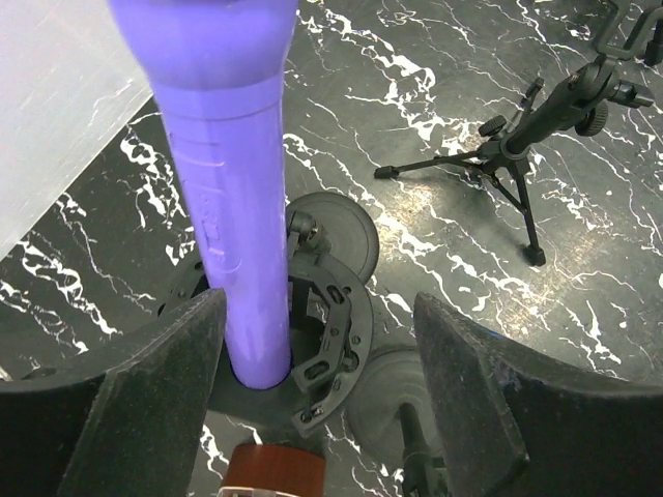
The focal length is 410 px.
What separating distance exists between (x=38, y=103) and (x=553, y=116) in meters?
0.401

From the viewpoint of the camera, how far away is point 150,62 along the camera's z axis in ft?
0.313

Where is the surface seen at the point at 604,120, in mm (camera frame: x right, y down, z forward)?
(169, -79, 241)

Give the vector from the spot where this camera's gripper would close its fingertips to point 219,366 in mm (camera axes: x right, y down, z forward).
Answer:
(-52, 41, 59)

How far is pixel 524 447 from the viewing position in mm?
70

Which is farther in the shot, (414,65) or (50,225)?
(50,225)

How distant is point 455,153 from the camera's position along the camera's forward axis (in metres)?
0.402

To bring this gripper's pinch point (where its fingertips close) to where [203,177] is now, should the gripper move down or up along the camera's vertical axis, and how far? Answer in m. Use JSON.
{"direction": "up", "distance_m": 0.040}

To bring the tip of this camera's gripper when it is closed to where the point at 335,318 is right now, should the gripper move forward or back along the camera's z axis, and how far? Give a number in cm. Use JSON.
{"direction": "forward", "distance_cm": 4.5}

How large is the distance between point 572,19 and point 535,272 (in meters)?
0.256

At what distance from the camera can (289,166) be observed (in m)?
0.417

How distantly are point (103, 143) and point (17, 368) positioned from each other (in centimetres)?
25.9

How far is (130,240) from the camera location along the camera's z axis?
0.428m

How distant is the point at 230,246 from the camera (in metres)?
0.138

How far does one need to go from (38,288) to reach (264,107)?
0.445 m

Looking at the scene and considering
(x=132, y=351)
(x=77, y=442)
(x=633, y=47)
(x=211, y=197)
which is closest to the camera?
(x=77, y=442)

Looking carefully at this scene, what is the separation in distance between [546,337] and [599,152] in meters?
0.186

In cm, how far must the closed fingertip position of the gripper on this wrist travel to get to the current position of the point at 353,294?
5.7

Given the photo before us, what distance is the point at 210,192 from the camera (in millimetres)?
122

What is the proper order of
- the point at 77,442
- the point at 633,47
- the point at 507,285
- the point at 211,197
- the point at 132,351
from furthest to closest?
the point at 507,285, the point at 633,47, the point at 211,197, the point at 132,351, the point at 77,442

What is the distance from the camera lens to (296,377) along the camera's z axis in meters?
0.186

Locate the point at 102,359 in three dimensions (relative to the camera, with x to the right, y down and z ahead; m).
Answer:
(-0.046, 0.022, 0.083)

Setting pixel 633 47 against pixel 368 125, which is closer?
pixel 633 47

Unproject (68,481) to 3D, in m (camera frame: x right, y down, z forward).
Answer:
(-0.041, 0.037, 0.064)

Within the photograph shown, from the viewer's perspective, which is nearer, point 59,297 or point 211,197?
point 211,197

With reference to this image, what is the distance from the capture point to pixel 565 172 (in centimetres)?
39.2

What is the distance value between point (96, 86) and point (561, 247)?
1.542 ft
